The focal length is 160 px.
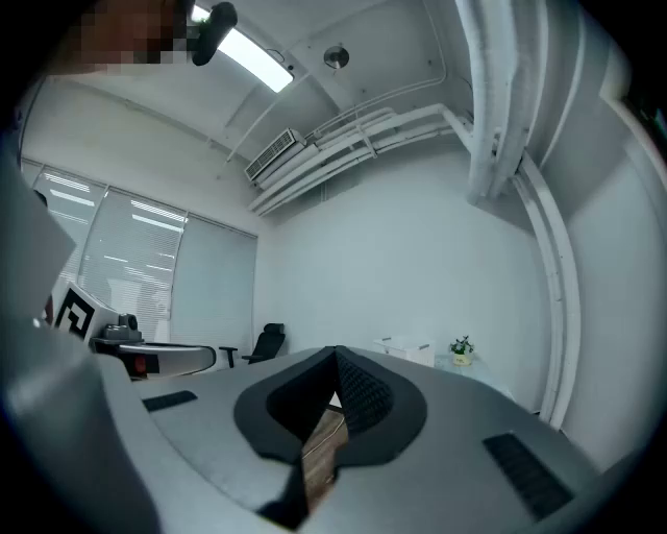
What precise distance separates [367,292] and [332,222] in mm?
974

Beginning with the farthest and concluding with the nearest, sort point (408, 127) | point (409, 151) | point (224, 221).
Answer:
point (224, 221)
point (409, 151)
point (408, 127)

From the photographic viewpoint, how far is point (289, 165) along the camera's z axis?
168.6 cm

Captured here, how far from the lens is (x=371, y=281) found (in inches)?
59.80

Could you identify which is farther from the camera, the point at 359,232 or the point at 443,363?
the point at 359,232

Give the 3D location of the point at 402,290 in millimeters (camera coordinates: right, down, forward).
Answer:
(622, 210, 1335)

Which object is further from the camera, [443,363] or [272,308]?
[272,308]

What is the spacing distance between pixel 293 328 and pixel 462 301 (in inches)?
74.72

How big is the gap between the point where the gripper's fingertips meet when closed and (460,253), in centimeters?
146.9

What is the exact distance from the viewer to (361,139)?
51.69 inches

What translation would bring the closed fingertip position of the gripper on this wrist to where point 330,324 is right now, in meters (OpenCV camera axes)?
(-0.016, 0.585, 1.575)

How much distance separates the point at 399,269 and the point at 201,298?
7.442 feet

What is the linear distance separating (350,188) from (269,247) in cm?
159.1

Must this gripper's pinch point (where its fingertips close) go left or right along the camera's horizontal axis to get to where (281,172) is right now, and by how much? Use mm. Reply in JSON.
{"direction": "left", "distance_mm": 638}

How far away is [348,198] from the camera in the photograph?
187.5 cm

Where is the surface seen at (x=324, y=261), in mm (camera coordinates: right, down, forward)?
(-101, -69, 1898)

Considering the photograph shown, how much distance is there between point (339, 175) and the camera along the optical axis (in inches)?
80.67

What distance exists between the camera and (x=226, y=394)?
45 mm

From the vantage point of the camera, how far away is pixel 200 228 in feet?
5.57

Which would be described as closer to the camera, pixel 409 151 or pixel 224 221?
pixel 409 151

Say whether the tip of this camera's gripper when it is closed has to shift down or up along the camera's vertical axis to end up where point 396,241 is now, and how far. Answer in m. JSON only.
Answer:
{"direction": "up", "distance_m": 0.298}

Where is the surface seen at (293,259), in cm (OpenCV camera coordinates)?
(-56.8, -11.2, 222.6)

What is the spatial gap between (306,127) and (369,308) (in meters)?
2.39

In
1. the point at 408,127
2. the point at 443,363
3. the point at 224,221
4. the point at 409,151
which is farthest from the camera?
the point at 224,221

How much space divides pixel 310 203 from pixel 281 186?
505 millimetres

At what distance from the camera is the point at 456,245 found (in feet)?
3.71

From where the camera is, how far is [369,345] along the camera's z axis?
139.8 cm
